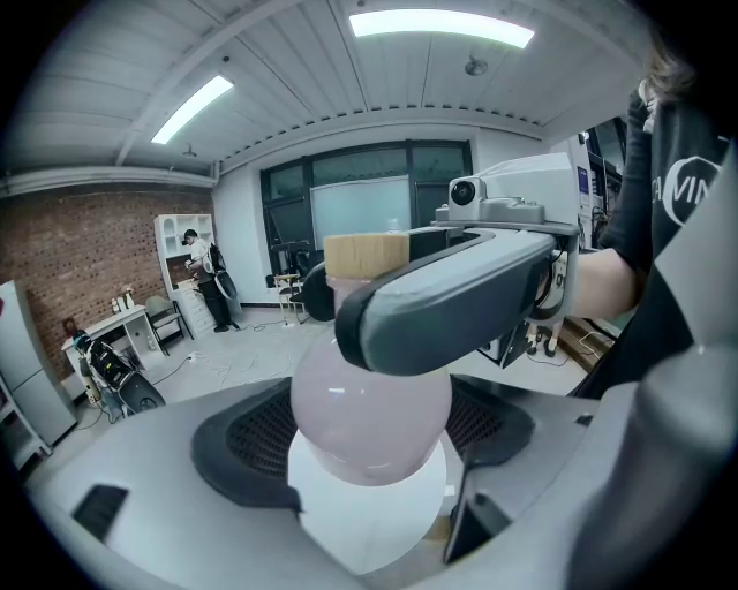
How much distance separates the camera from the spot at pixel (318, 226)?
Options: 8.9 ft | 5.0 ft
8.9 ft
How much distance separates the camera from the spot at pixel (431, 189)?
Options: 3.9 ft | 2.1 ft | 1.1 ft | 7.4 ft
7.4 ft
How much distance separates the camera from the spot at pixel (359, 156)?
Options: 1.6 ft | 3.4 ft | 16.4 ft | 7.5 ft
7.5 ft
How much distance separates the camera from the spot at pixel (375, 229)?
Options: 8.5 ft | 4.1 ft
8.5 ft
